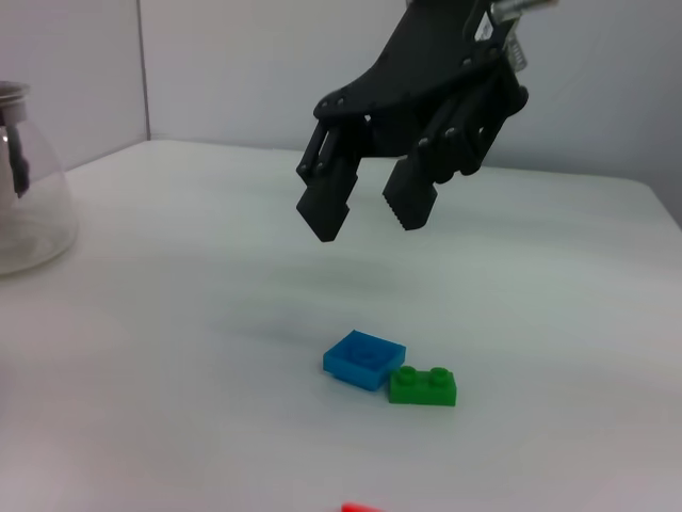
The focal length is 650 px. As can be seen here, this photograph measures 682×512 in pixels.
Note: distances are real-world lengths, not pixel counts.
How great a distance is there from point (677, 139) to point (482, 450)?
1.879 ft

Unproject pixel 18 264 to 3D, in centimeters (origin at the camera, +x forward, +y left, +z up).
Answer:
(43.2, 20.8, -0.2)

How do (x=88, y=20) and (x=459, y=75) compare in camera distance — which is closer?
(x=459, y=75)

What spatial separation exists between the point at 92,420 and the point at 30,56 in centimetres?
44.3

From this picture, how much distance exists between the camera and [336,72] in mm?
754

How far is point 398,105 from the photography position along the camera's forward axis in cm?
26.8

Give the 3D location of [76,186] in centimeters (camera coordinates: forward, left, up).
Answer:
(63.0, 24.8, 7.2)

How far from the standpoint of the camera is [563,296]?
0.43 m

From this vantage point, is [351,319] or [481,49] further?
[351,319]

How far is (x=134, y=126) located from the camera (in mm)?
792

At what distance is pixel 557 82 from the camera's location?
0.72m

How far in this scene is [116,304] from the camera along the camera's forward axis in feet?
1.31

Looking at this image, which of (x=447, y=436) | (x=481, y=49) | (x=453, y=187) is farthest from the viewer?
(x=453, y=187)

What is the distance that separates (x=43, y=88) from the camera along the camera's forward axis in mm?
627

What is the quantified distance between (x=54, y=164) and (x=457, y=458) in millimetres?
346

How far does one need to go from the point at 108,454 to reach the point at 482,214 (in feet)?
1.33

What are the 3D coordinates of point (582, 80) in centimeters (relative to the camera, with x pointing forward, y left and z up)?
(71.0, -26.9, 19.5)

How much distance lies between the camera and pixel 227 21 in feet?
2.49

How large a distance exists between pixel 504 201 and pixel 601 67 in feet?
0.68

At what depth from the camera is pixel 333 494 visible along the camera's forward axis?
25.4 cm

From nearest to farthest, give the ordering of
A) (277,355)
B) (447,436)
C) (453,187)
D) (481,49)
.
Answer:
(481,49)
(447,436)
(277,355)
(453,187)

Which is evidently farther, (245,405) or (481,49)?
(245,405)

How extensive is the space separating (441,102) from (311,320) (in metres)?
0.17
